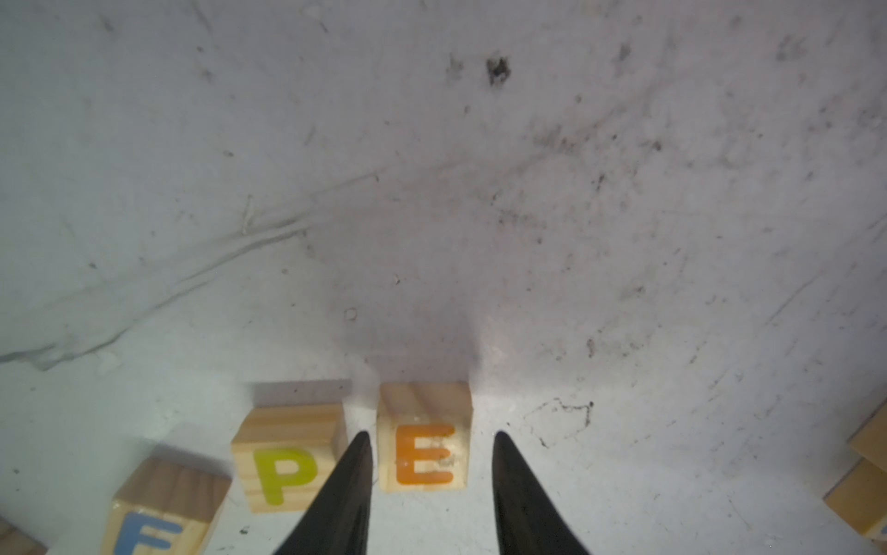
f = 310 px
Would shifting the block seen at (423, 419) a little to the left in the picture bring it closer to the cube seen at (167, 502) there?
Yes.
To bring the cube seen at (167, 502) to the middle of the view, should the viewport pan right or left?
Left.
